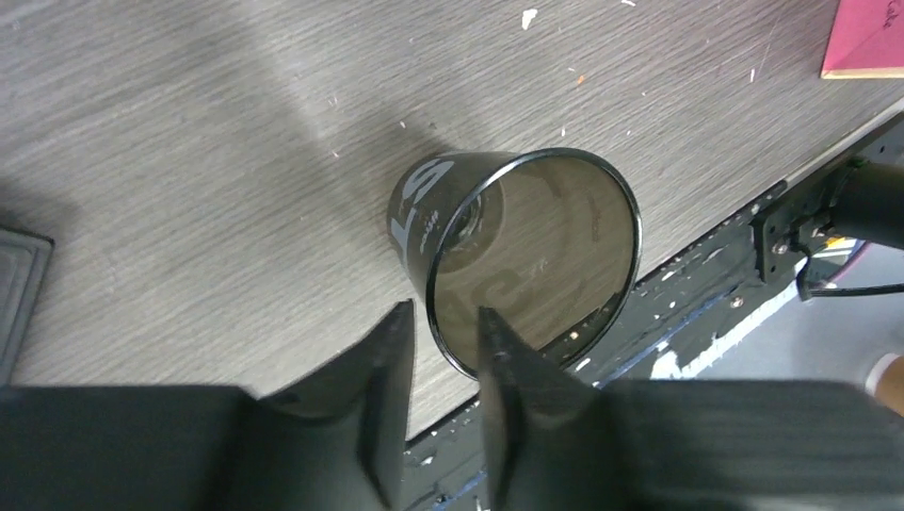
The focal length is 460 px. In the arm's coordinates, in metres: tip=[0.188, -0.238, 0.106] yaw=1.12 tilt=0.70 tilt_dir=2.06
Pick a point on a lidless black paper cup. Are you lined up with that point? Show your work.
Lidless black paper cup: pixel (516, 224)
Spot straight below the gripper: (363, 241)
Error right in the image ~ 0.067 m
Error up in the image ~ 0.009 m
Image right, in the arm's axes = (cos(yaw), sin(yaw)) = (cos(1.12), sin(1.12)) = (0.436, 0.900)
Image up, in the arm's axes = (-sin(yaw), cos(yaw)) = (-0.900, 0.436)
Move = error right * image right + error up * image up = 0.067 * (0.436, 0.900) + 0.009 * (-0.900, 0.436) = (0.021, 0.064) m
New position = tip + move = (0.188, -0.238) + (0.021, 0.064) = (0.209, -0.174) m
Distance to move = sqrt(0.021**2 + 0.064**2) = 0.067 m
Lined up (within 0.02 m)? 0.067 >= 0.02, so no
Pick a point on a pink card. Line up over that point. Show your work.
Pink card: pixel (865, 53)
Spot straight below the gripper: (363, 241)
Error right in the image ~ 0.349 m
Error up in the image ~ 0.099 m
Image right, in the arm's axes = (cos(yaw), sin(yaw)) = (cos(1.12), sin(1.12)) = (0.436, 0.900)
Image up, in the arm's axes = (-sin(yaw), cos(yaw)) = (-0.900, 0.436)
Move = error right * image right + error up * image up = 0.349 * (0.436, 0.900) + 0.099 * (-0.900, 0.436) = (0.063, 0.357) m
New position = tip + move = (0.188, -0.238) + (0.063, 0.357) = (0.251, 0.119) m
Distance to move = sqrt(0.063**2 + 0.357**2) = 0.363 m
Lined up already (within 0.02 m)? 0.363 >= 0.02, so no
